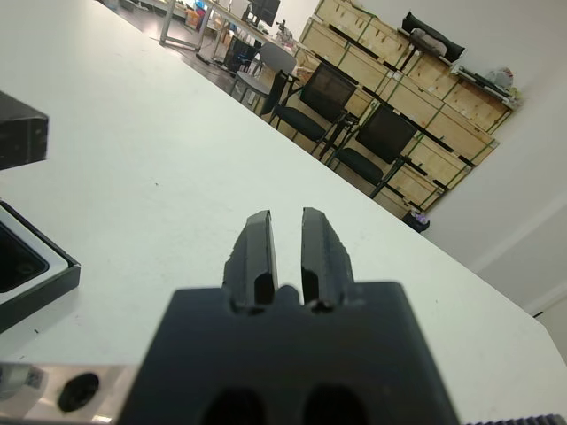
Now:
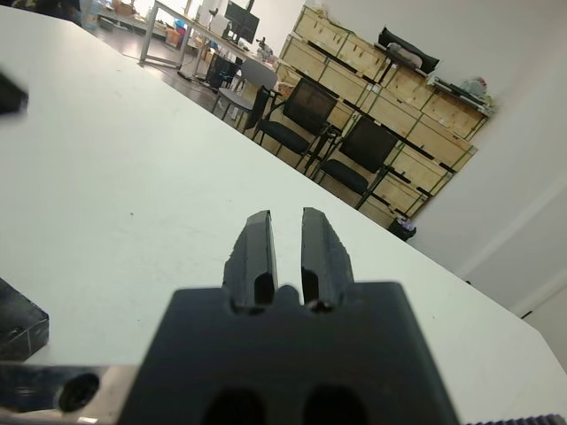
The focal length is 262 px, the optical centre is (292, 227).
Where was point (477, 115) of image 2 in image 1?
[502, 107]
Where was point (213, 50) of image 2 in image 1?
[232, 33]
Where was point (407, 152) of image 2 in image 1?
[426, 143]
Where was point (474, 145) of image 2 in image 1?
[496, 139]
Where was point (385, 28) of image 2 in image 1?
[410, 13]
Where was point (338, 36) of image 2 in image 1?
[361, 20]
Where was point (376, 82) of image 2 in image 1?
[398, 69]
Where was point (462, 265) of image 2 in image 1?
[475, 260]
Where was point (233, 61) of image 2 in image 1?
[252, 44]
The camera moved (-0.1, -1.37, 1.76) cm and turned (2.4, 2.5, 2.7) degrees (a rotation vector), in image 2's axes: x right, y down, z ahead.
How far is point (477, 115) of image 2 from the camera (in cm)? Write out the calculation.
In image 1: (502, 107)
Lens distortion: small
Without the rotation = (502, 107) rotated by (-2.4, -2.5, -2.7) degrees = (475, 115)
Parallax in x = 475 − 477 = -2 px, too small to triangulate
Depth ≈ 262.3 cm
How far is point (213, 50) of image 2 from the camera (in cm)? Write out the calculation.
In image 1: (232, 33)
Lens distortion: small
Without the rotation = (232, 33) rotated by (-2.4, -2.5, -2.7) degrees = (213, 51)
Parallax in y = 51 − 50 = 1 px, too small to triangulate
Depth ≈ 380.4 cm
